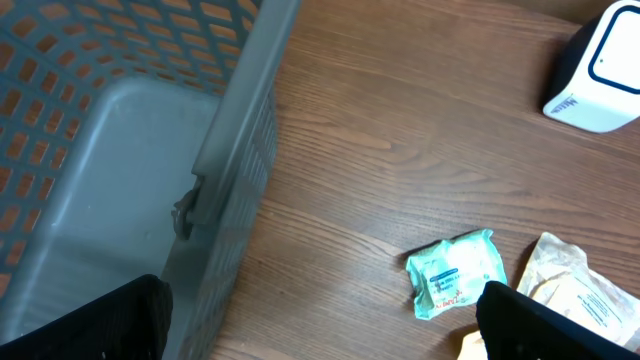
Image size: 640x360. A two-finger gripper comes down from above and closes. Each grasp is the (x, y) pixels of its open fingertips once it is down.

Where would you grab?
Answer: [[438, 234], [462, 310]]

